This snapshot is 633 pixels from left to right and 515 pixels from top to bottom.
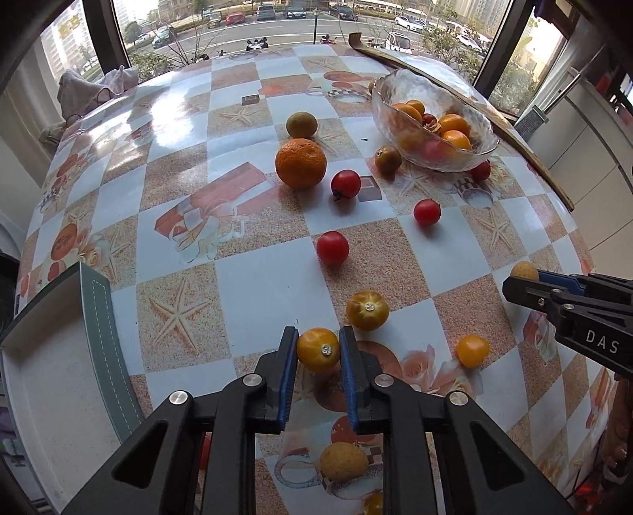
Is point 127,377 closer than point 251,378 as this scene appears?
No

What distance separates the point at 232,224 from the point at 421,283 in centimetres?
13.5

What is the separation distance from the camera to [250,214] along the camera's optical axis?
0.537ft

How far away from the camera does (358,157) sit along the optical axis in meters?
0.191

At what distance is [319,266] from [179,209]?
117 mm

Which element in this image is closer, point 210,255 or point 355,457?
point 355,457

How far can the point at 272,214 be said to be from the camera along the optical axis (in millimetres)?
165

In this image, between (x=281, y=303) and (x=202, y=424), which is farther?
(x=281, y=303)

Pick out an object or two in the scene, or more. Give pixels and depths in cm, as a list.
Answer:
- striped orange tomato [367,310]: 12.5 cm
- small yellow-orange tomato [319,350]: 10.7 cm
- yellow tomato [473,351]: 12.4 cm

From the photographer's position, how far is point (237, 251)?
153mm

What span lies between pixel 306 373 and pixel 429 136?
0.179 meters

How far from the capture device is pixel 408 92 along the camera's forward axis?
7.94 inches

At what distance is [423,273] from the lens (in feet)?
0.513

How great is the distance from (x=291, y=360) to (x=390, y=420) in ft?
0.154

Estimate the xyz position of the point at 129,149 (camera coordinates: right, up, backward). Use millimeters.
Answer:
(-213, 136, -187)

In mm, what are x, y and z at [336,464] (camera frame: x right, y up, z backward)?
(9, -97, -94)

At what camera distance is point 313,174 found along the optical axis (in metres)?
0.155

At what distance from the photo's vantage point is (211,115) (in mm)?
206
